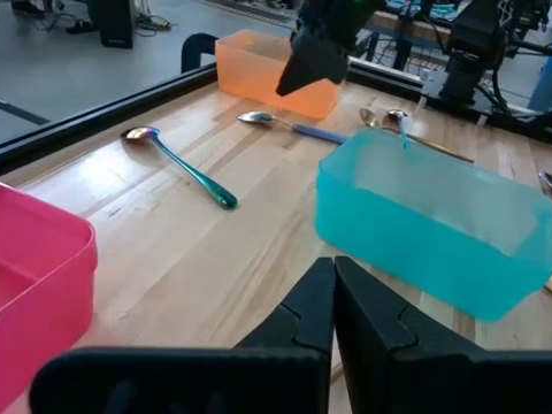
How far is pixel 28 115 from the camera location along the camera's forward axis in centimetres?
215.1

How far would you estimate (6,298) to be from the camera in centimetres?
24.5

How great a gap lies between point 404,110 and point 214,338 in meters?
0.529

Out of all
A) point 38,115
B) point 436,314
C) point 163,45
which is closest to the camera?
point 436,314

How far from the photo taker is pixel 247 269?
11.36 inches

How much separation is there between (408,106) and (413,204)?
12.47 inches

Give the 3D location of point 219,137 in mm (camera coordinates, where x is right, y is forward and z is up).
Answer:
(-67, 452, 83)

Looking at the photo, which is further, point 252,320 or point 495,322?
point 495,322

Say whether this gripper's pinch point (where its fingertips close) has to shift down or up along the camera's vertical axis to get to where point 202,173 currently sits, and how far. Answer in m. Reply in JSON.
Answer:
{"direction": "up", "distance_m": 0.054}

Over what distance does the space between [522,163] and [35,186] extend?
0.602 m

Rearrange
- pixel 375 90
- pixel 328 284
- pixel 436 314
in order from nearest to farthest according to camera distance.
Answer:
pixel 328 284 → pixel 436 314 → pixel 375 90

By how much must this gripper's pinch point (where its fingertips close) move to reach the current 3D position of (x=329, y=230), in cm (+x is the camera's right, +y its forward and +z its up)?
(2.8, 20.6, 0.0)

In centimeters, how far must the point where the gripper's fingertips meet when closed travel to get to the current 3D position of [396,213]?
17.5

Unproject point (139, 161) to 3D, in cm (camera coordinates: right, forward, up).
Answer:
(-13.7, 38.5, 4.6)

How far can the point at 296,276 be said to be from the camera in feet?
0.950

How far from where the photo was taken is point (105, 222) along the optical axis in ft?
1.010

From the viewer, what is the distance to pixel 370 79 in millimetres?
697

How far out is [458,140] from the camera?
55.3 centimetres

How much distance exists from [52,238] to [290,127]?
0.340m

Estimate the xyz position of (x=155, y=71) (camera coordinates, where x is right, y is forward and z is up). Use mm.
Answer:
(-930, 2966, 1050)

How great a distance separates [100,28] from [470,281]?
3782mm

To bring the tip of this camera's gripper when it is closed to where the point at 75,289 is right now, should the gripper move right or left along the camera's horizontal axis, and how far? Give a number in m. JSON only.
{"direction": "left", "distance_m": 0.122}

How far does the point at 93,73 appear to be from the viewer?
2765 mm

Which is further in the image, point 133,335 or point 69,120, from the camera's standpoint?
point 69,120

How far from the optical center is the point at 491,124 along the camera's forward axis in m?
0.630

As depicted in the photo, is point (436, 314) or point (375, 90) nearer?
point (436, 314)

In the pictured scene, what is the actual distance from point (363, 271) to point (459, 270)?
0.208 meters
